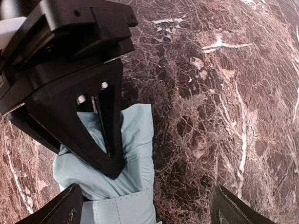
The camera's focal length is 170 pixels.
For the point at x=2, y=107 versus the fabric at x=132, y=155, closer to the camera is the point at x=2, y=107.
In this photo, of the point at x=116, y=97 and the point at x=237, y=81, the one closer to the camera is the point at x=116, y=97.
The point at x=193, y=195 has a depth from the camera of 13.9 cm.
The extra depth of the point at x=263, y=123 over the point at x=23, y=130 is 5.9 cm.
